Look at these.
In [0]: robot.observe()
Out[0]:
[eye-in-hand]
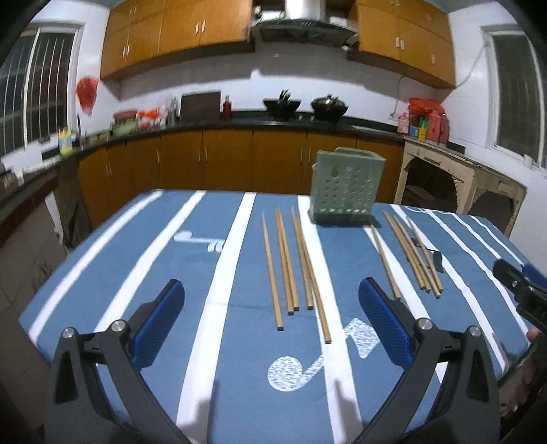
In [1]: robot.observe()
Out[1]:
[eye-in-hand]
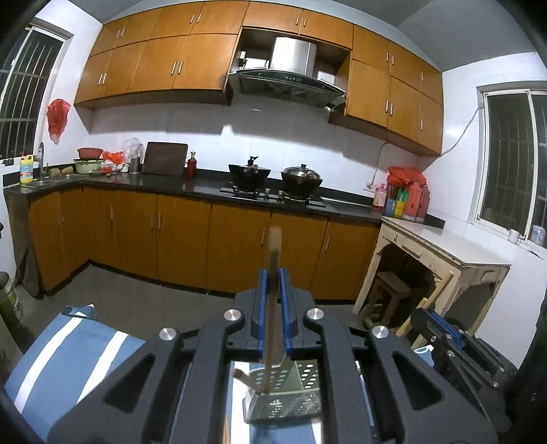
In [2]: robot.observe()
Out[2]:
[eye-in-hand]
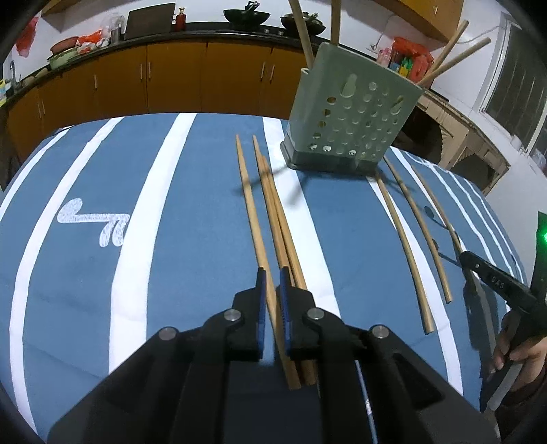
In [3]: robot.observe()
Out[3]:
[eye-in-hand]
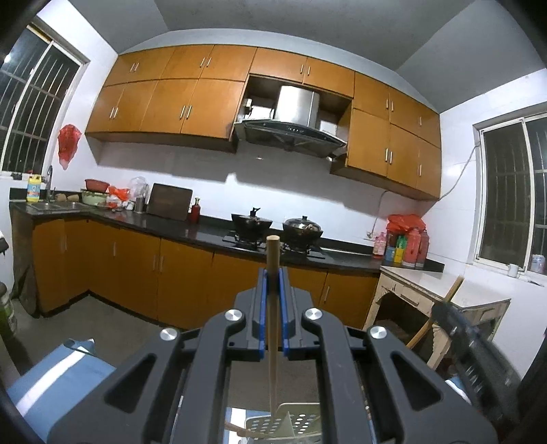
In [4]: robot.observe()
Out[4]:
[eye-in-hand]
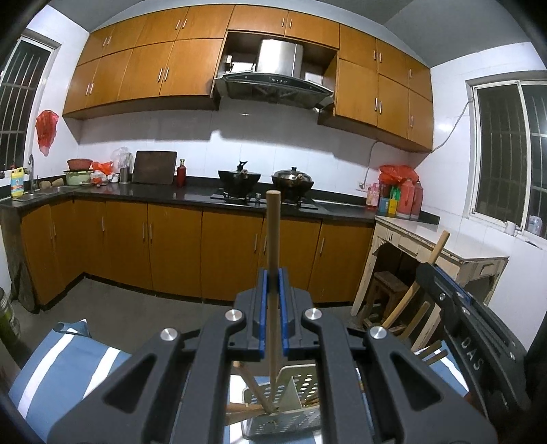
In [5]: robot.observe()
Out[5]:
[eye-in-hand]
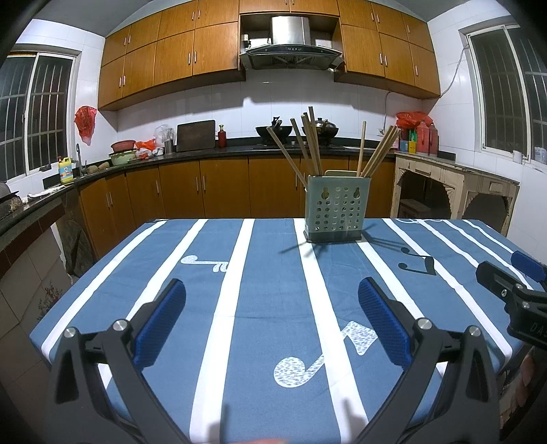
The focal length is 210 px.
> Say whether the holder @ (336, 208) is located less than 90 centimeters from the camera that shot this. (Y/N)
Y
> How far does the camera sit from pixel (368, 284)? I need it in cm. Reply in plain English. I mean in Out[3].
The depth of pixel (368, 284) is 137.2 centimeters.
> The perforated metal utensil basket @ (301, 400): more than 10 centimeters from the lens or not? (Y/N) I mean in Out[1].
Y
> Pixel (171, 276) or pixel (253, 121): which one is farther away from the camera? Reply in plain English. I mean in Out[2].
Checking pixel (171, 276) against pixel (253, 121), the farther from the camera turns out to be pixel (253, 121).
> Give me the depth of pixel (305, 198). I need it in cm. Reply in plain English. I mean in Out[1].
From where the picture was taken, pixel (305, 198) is about 155.0 centimeters away.
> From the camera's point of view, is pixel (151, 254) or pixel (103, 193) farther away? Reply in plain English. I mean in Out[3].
Between pixel (151, 254) and pixel (103, 193), the one that lies farther from the camera is pixel (103, 193).
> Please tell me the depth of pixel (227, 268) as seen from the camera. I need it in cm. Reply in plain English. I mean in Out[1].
The photo places pixel (227, 268) at a depth of 141.6 centimeters.
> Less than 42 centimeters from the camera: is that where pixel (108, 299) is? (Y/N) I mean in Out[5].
Y
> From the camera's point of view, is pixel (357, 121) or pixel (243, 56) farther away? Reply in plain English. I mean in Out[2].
Measured from the camera, the farther of pixel (243, 56) and pixel (357, 121) is pixel (243, 56).
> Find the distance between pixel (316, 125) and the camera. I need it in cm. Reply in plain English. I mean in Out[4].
The estimated depth of pixel (316, 125) from the camera is 173.7 centimeters.
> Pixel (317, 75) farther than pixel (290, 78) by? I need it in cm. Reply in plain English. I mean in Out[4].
Subtracting the depth of pixel (290, 78) from that of pixel (317, 75) gives 41.8 centimeters.
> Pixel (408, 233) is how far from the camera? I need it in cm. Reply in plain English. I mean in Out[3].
The camera depth at pixel (408, 233) is 168.5 centimeters.
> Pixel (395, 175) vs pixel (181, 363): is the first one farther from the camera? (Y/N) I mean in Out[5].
Y
